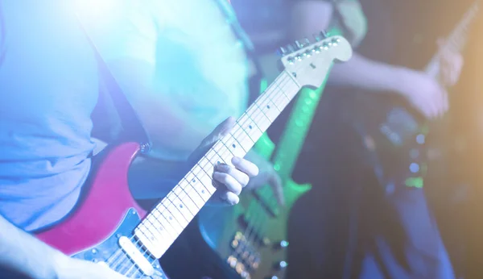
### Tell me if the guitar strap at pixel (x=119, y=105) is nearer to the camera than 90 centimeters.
No.

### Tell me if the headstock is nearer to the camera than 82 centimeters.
No.

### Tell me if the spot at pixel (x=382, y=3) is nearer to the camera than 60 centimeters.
No.

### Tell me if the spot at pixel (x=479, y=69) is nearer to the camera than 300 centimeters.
Yes.

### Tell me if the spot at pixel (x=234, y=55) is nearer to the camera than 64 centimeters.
No.

